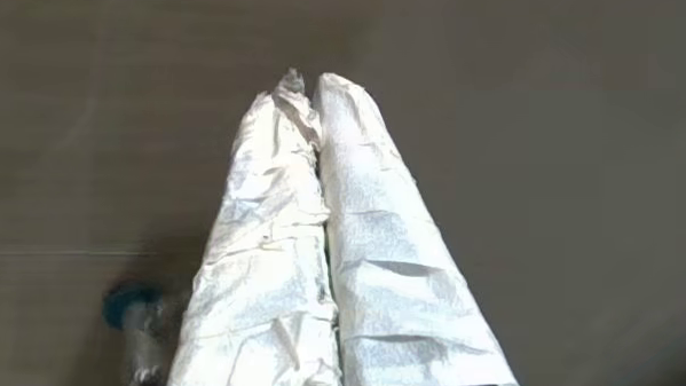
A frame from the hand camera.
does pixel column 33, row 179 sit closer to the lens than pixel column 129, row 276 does Yes
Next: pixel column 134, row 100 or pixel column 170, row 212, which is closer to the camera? Pixel column 134, row 100
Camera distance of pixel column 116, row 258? ~544 mm
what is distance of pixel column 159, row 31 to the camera ~403 mm
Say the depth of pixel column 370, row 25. ~445 mm
